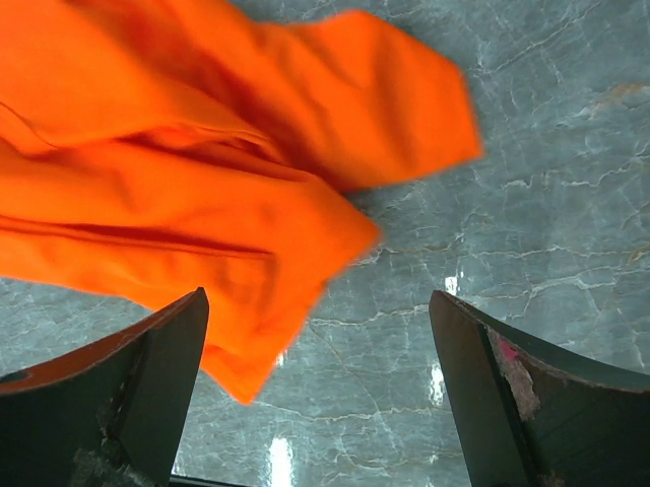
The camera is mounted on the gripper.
[INFO] estimated 3D distance, pixel (442, 393) to pixel (379, 92): 18.9 centimetres.
[INFO] pixel (490, 443)/pixel (428, 124) closer to camera: Pixel (490, 443).
[INFO] farther of pixel (440, 406) and pixel (379, 92): Pixel (440, 406).
[INFO] pixel (542, 191) / pixel (428, 124) distance: 7.5 centimetres.
[INFO] pixel (542, 191) camera distance: 22.2 centimetres.
[INFO] camera depth of pixel (290, 146): 23.7 centimetres.
[INFO] camera range to pixel (442, 393): 25.5 centimetres.
